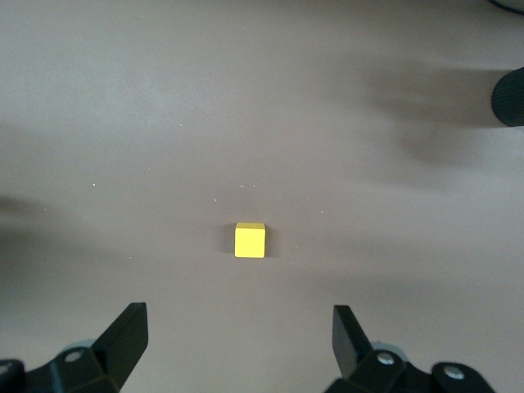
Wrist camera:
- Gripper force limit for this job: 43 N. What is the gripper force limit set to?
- 43 N
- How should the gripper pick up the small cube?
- Center the fingers on two opposite sides of the cube and close them gently before lifting.
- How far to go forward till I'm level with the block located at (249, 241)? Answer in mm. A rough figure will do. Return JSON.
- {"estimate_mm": 362}
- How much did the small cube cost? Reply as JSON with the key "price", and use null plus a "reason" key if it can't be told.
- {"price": null, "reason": "The photo doesn't show what the cube cost."}
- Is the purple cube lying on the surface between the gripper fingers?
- No cube there is purple; it's yellow.
